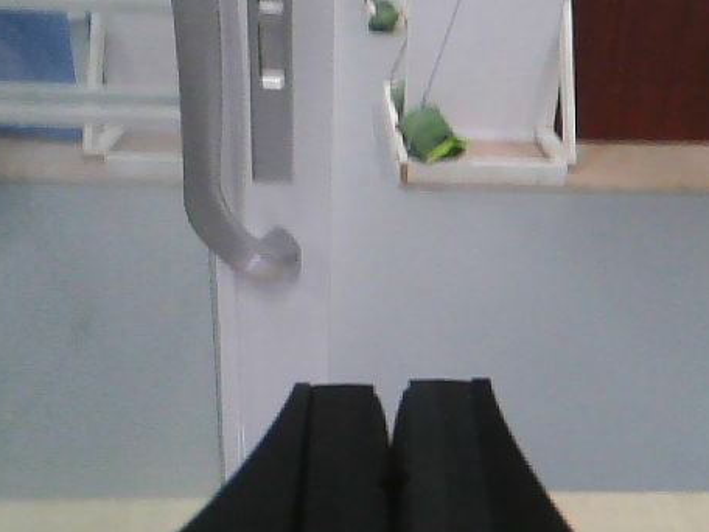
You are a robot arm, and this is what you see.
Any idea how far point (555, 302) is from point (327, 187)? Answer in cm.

163.8 cm

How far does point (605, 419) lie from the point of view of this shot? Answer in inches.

63.5 in

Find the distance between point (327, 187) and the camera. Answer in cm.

50.4 cm

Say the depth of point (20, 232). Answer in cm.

54.0 cm

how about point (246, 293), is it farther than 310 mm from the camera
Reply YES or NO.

YES

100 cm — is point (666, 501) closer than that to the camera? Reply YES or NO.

NO

